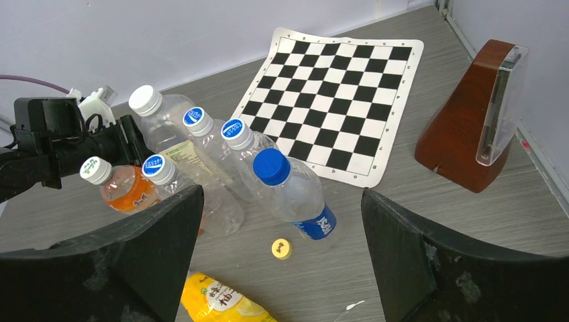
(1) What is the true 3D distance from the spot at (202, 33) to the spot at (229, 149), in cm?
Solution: About 40.4cm
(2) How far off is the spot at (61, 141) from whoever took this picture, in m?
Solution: About 0.412m
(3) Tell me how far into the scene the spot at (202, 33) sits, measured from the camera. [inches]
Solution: About 25.9in
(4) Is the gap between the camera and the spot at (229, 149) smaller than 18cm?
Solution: No
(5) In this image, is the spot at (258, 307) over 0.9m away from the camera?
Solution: No
